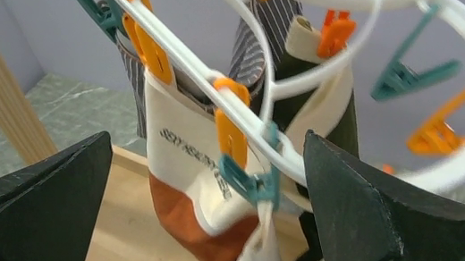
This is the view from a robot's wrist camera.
The orange peg near 232,138 — how far ahead of the fingertips along the approach axis? Measure in m. Return JSON.
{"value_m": 0.031}
